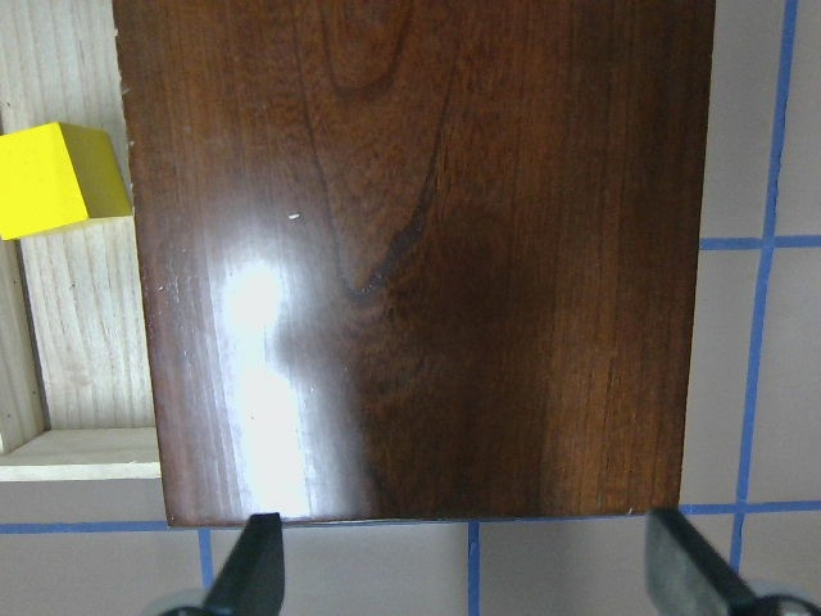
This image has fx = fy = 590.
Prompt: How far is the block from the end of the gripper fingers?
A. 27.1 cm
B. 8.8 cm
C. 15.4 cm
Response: A

